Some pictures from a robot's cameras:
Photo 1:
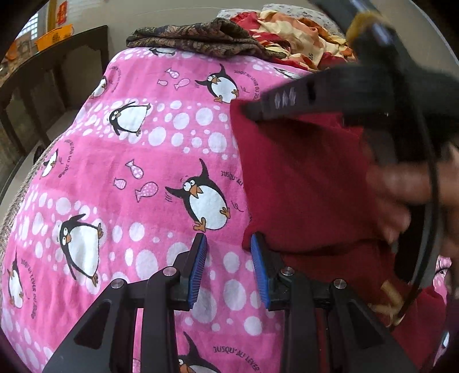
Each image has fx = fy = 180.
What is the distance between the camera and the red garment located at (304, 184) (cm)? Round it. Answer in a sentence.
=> The red garment located at (304, 184) lies at roughly 13 cm from the camera.
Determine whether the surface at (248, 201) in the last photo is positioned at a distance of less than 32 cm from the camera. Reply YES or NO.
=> YES.
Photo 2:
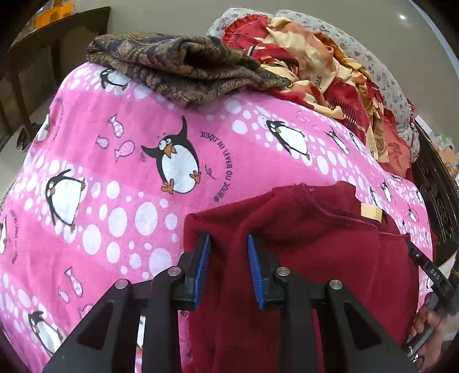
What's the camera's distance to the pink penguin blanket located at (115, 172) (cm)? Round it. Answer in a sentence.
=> The pink penguin blanket located at (115, 172) appears at a camera distance of 12 cm.
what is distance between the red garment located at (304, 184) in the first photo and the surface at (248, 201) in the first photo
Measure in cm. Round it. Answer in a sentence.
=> The straight-line distance between the red garment located at (304, 184) in the first photo and the surface at (248, 201) in the first photo is 5 cm.
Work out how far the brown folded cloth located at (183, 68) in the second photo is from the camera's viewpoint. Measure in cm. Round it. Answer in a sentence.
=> Judging by eye, the brown folded cloth located at (183, 68) in the second photo is 10 cm from the camera.
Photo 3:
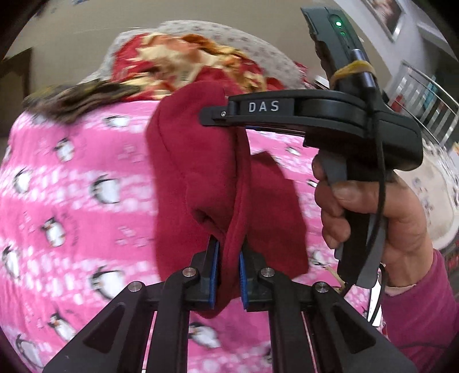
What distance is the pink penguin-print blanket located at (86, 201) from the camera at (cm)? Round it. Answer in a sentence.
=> Along the camera's viewing axis, the pink penguin-print blanket located at (86, 201) is 19 cm out.
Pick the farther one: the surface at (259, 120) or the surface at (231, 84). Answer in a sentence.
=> When the surface at (259, 120) and the surface at (231, 84) are compared by camera distance, the farther is the surface at (231, 84).
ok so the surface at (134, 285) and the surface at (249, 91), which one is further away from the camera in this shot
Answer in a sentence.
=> Between the surface at (249, 91) and the surface at (134, 285), the one that lies farther from the camera is the surface at (249, 91).
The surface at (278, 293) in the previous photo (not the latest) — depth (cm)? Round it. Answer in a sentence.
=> Seen from the camera, the surface at (278, 293) in the previous photo (not the latest) lies at a depth of 7 cm.
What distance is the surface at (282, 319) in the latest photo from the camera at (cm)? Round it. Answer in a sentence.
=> Along the camera's viewing axis, the surface at (282, 319) in the latest photo is 5 cm out.
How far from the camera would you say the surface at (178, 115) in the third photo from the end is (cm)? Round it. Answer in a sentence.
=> Seen from the camera, the surface at (178, 115) in the third photo from the end lies at a depth of 17 cm.
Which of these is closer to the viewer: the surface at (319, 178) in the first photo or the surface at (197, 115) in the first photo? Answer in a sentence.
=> The nearer to the camera, of the surface at (319, 178) in the first photo and the surface at (197, 115) in the first photo, is the surface at (319, 178) in the first photo.
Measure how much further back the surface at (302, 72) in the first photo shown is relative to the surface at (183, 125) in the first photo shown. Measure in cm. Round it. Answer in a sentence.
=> Subtracting the depth of the surface at (183, 125) in the first photo shown from that of the surface at (302, 72) in the first photo shown gives 10 cm.
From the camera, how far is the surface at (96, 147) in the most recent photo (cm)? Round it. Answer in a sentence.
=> The surface at (96, 147) in the most recent photo appears at a camera distance of 21 cm.
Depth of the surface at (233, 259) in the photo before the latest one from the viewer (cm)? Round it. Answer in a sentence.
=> The distance from the camera to the surface at (233, 259) in the photo before the latest one is 12 cm.
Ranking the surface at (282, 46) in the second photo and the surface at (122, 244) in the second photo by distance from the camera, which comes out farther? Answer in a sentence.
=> Ranking the surface at (282, 46) in the second photo and the surface at (122, 244) in the second photo by depth, the farther comes out as the surface at (282, 46) in the second photo.
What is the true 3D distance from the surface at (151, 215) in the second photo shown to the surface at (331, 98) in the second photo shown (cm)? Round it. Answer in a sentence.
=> The Euclidean distance from the surface at (151, 215) in the second photo shown to the surface at (331, 98) in the second photo shown measures 61 cm.
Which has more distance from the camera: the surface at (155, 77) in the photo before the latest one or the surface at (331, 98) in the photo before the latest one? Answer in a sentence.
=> From the camera's viewpoint, the farther of the surface at (331, 98) in the photo before the latest one and the surface at (155, 77) in the photo before the latest one is the surface at (331, 98) in the photo before the latest one.
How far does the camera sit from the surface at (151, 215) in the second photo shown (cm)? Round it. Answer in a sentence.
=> The surface at (151, 215) in the second photo shown has a depth from the camera of 12 cm.
